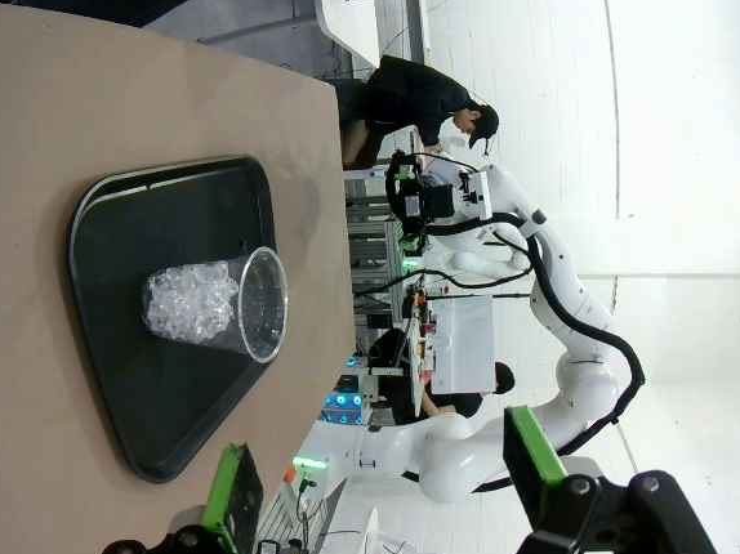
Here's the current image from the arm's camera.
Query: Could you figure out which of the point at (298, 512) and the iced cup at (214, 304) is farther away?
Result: The point at (298, 512)
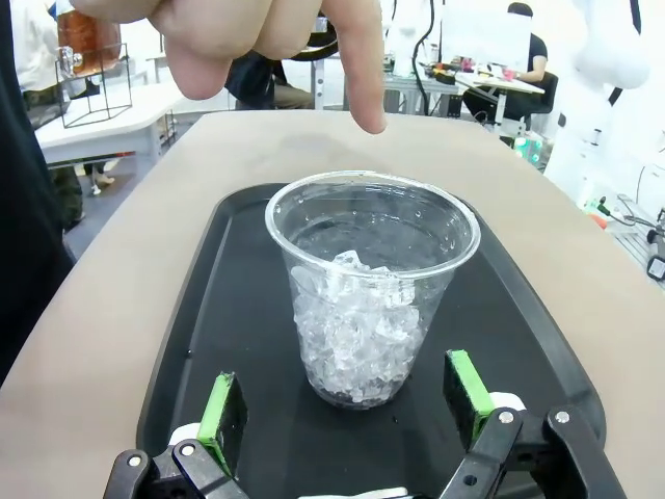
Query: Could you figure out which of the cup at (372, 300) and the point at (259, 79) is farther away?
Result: The point at (259, 79)
